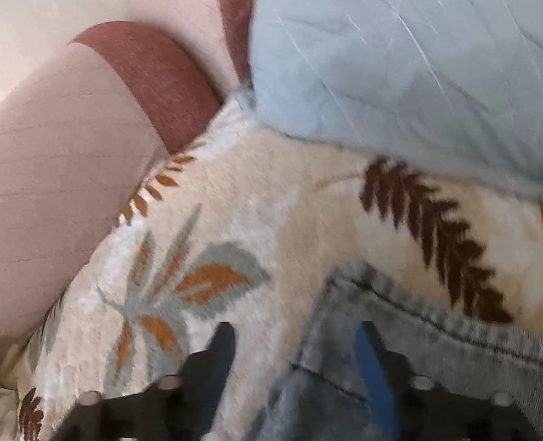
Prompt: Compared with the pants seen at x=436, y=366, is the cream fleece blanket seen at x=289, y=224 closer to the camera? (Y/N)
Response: N

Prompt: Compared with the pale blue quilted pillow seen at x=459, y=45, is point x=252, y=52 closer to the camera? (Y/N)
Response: N

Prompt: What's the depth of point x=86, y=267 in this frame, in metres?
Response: Approx. 0.189 metres

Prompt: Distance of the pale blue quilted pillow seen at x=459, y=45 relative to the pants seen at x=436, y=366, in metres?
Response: Approx. 0.205 metres

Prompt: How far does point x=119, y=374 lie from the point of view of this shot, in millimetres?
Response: Approx. 128 millimetres

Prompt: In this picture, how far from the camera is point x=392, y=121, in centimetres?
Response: Approx. 18.8 centimetres

